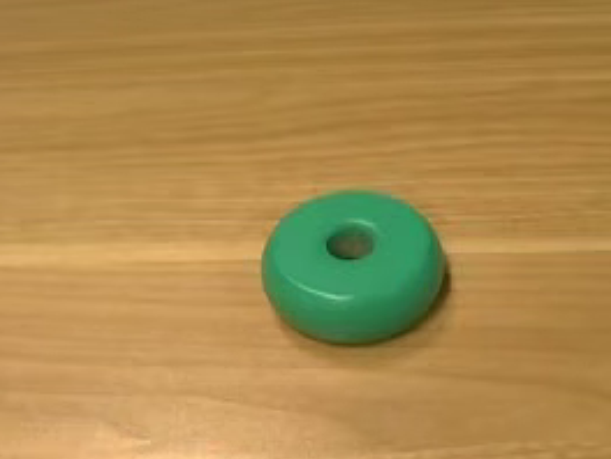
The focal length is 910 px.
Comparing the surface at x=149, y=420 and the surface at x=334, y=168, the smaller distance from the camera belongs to the surface at x=149, y=420.
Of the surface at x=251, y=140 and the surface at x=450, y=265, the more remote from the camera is the surface at x=251, y=140.
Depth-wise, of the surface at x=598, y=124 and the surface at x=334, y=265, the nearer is the surface at x=334, y=265.
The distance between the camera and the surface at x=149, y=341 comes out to 289 mm.
